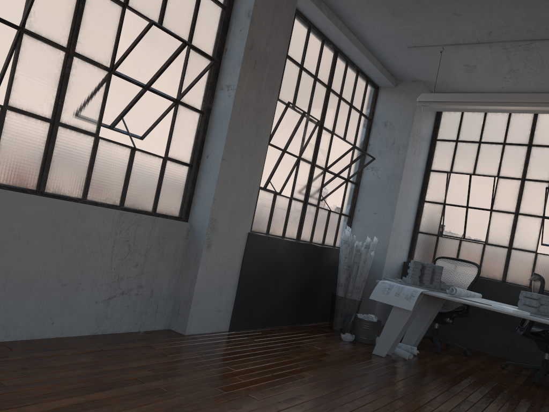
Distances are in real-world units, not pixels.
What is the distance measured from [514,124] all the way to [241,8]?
419 centimetres

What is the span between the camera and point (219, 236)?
3.97 m

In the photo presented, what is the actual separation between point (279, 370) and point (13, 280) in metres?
1.82

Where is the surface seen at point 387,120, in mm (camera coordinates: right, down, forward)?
(1520, -1317, 6370)

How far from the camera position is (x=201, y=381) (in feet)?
9.31

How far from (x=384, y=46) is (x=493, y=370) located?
370cm

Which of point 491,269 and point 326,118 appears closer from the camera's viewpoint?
point 326,118

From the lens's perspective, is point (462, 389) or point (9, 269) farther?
point (462, 389)

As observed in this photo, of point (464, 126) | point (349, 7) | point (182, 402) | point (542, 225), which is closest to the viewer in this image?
point (182, 402)

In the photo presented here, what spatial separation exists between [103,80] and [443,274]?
14.8 ft

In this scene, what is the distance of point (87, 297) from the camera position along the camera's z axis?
10.6ft

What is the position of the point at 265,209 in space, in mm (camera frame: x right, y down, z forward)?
(-96, -100, 4861)

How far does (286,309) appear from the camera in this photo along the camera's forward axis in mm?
4964

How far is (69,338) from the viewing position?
3.14 m

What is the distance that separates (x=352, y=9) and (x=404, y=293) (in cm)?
280

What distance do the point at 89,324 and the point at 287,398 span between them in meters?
1.47

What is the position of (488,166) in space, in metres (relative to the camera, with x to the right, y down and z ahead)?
(2.88, -0.71, 6.39)

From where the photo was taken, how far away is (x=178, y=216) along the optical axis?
12.8ft

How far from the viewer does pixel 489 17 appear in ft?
14.2

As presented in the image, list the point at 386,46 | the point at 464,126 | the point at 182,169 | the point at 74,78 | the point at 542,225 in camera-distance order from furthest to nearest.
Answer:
the point at 464,126
the point at 542,225
the point at 386,46
the point at 182,169
the point at 74,78

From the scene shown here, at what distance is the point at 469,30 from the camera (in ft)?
15.2

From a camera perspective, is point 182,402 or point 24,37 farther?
point 24,37

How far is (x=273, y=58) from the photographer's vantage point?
13.7 ft
